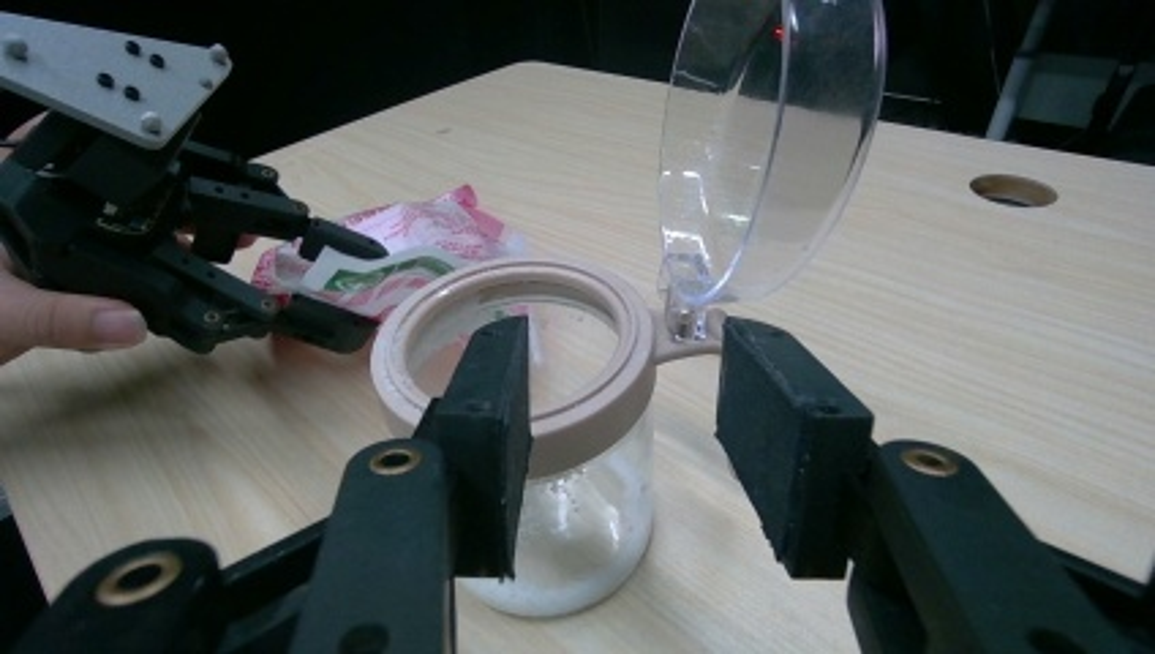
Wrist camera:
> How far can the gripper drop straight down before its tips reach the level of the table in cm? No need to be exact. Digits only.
12
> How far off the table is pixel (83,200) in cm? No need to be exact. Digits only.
11
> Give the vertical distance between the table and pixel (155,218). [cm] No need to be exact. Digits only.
10
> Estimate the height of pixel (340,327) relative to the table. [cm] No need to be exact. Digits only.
4
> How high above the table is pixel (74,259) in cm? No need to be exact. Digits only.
10
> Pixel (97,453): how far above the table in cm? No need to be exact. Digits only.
0
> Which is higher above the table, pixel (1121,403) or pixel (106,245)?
pixel (106,245)
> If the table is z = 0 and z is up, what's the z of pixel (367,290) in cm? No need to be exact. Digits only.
4
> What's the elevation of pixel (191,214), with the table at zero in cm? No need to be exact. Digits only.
9
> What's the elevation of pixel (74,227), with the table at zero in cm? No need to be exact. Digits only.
11
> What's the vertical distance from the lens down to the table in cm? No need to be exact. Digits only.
20
